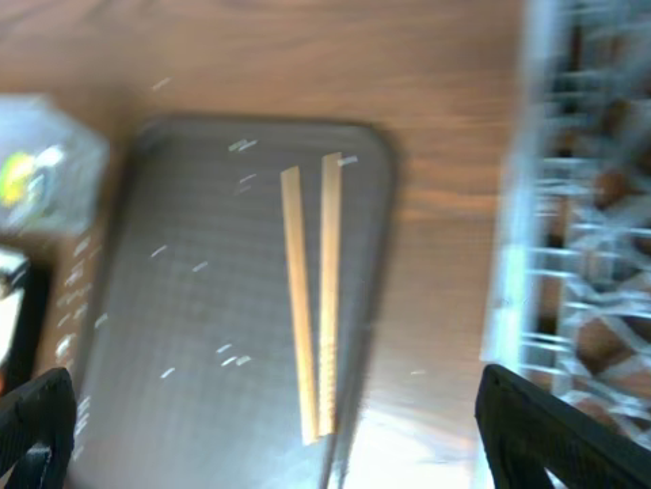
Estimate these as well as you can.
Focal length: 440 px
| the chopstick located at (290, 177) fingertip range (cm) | 33.3 |
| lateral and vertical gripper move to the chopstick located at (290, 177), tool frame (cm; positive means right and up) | (0.8, -4.5) |
